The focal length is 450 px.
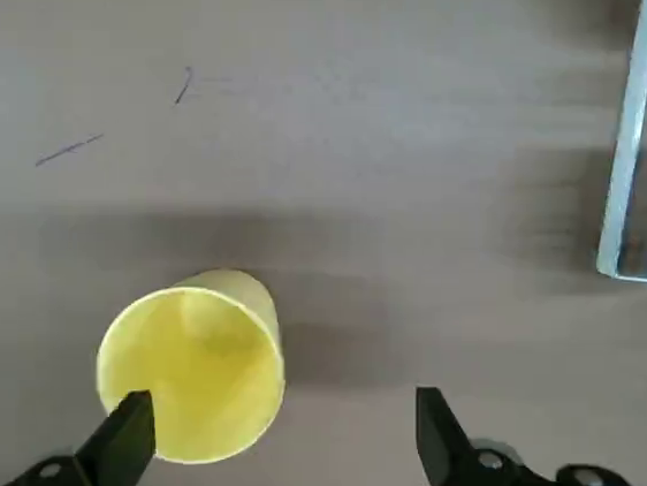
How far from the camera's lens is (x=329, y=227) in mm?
255

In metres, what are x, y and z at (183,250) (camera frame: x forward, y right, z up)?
(0.256, -0.081, -0.004)

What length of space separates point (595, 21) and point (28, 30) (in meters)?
0.306

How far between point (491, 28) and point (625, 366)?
0.214m

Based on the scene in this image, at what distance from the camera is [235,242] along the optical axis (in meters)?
0.255

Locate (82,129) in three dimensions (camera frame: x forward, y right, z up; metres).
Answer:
(0.243, -0.135, 0.063)

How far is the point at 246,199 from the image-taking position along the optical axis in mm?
251

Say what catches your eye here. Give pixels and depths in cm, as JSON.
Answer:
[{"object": "yellow cup", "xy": [190, 364], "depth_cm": 23.9}]

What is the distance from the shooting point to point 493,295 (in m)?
0.263

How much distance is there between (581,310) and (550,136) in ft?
0.341

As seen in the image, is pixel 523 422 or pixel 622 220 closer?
pixel 622 220

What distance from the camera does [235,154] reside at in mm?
247

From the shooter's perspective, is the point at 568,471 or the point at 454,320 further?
the point at 454,320

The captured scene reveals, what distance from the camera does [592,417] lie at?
0.278 m

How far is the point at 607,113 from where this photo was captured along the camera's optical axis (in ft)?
0.809

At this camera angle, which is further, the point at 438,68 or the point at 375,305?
the point at 375,305

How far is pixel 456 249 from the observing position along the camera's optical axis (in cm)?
25.8

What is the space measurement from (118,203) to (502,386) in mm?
252
